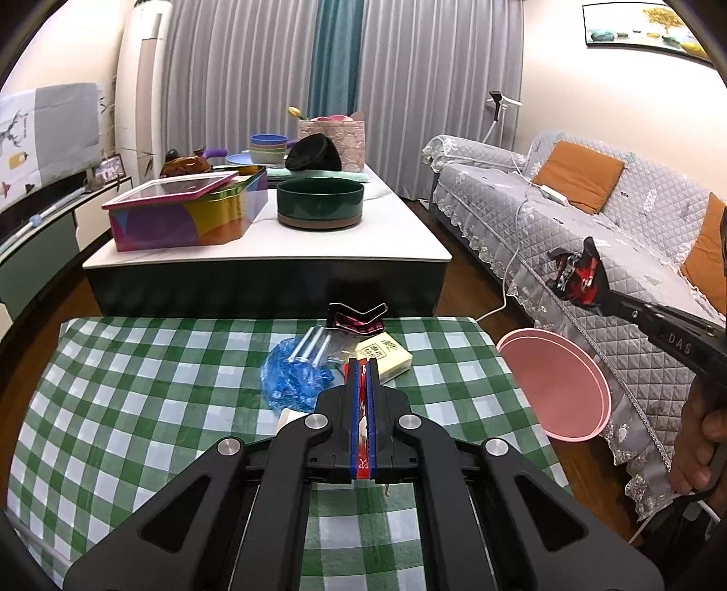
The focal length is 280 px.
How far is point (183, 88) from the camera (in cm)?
136.2
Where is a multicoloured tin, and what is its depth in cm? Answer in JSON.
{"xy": [191, 214], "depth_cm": 31.9}
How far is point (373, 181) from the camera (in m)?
0.78
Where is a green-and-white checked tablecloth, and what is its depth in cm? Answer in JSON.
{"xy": [136, 387], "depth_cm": 25.1}
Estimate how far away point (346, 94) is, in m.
1.63
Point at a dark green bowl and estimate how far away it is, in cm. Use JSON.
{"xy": [321, 202], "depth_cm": 38.5}
